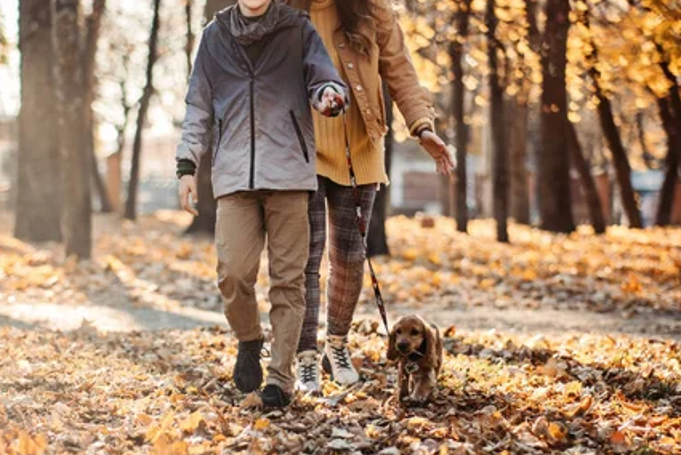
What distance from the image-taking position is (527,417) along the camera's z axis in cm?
515

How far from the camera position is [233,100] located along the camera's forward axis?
4.94 metres

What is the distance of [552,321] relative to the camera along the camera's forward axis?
9.69 metres

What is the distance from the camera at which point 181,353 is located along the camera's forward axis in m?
7.07

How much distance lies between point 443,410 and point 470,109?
3293cm

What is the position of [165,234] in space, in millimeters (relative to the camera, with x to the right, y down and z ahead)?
(-2980, 123, 19398)

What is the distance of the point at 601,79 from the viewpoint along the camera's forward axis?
14054 millimetres

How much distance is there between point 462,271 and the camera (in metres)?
13.7

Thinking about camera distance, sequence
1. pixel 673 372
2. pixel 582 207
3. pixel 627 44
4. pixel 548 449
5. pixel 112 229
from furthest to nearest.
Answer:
pixel 582 207 → pixel 112 229 → pixel 627 44 → pixel 673 372 → pixel 548 449

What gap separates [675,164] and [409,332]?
20.4 m

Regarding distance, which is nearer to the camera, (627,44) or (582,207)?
(627,44)

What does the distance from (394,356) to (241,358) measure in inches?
29.3

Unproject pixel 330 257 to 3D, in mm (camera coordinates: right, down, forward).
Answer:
(-49, 149, 5756)

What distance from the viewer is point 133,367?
6.45 m

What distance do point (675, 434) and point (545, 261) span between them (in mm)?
9947

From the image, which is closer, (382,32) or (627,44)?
(382,32)

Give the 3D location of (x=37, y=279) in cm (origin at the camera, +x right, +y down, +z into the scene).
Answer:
(-320, 55, 1200)

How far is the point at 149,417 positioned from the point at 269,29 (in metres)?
1.74

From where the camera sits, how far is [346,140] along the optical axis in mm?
5418

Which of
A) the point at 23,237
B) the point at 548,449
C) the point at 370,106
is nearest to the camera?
the point at 548,449

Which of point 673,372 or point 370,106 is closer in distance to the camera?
point 370,106

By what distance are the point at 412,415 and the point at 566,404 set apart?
0.83 meters

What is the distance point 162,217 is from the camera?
30.0 meters
